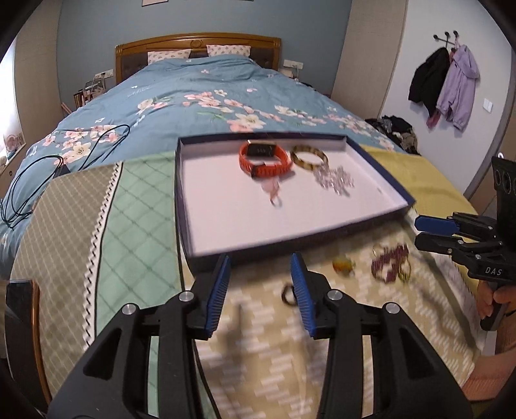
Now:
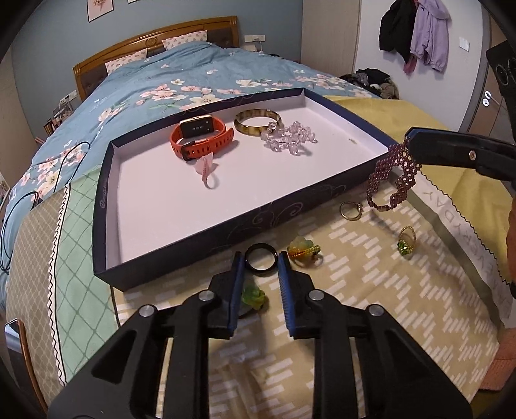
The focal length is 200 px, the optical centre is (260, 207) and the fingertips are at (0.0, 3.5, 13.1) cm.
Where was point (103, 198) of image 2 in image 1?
[180, 191]
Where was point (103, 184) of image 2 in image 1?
[179, 178]
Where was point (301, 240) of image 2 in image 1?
[343, 257]
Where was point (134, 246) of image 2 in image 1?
[208, 239]
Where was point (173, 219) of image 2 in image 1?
[245, 224]
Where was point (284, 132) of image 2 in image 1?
[330, 173]
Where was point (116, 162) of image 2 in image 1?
[181, 159]
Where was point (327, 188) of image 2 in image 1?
[363, 224]
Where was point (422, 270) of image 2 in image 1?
[418, 294]
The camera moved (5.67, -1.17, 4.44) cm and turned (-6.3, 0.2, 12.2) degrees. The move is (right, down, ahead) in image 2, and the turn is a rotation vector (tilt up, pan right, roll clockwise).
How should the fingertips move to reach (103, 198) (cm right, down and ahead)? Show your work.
Match in image 1: (180, 191)
Lens distortion: too large to triangulate
Depth by eye: about 13.7 cm
Right of the camera: about -14.0 cm
Down from the camera: about -0.9 cm
From the fingertips = (right, down, depth) - fingertips = (-14.0, -0.9, 13.7) - (0.0, 3.5, 13.1) = (-14.0, -4.4, 0.6) cm
Is that point where the fingertips would close? no
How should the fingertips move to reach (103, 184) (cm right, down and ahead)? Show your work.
Match in image 1: (179, 178)
Lens distortion: too large to triangulate
Depth by eye: about 14.4 cm
Right of the camera: about -14.9 cm
Down from the camera: about -2.2 cm
From the fingertips = (right, down, depth) - fingertips = (-14.9, -2.2, 14.4) - (0.0, 3.5, 13.1) = (-14.9, -5.7, 1.3) cm
Is that point where the fingertips would close? no
